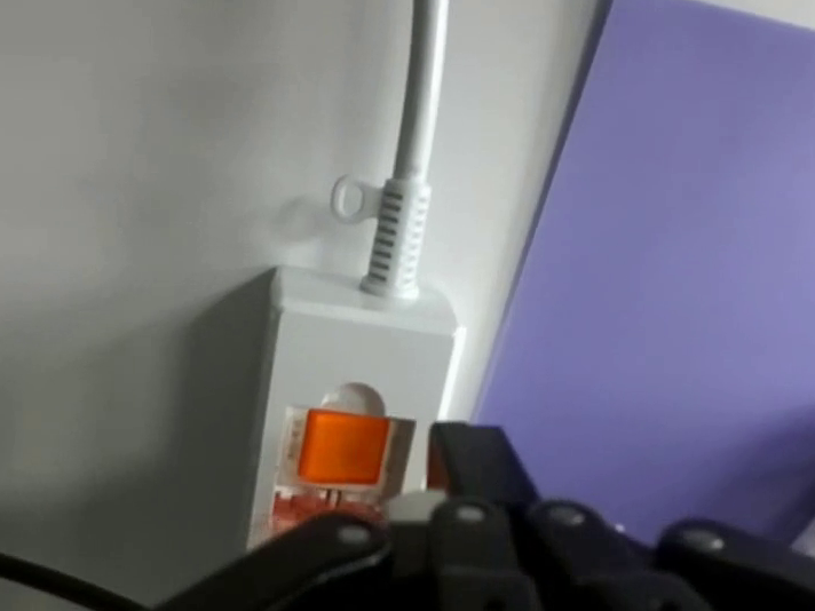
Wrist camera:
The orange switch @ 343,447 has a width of 2.2 centimetres.
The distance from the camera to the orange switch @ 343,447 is 21.9 centimetres.
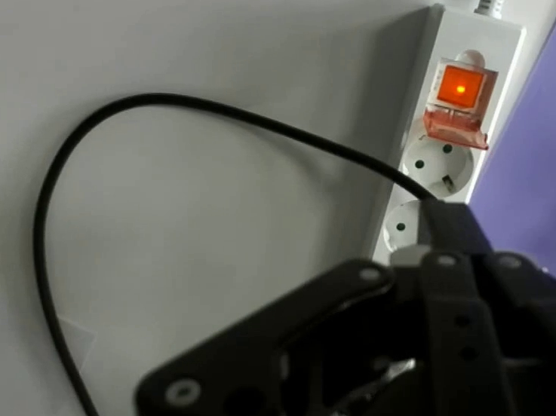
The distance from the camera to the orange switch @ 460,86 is 30.0 centimetres.
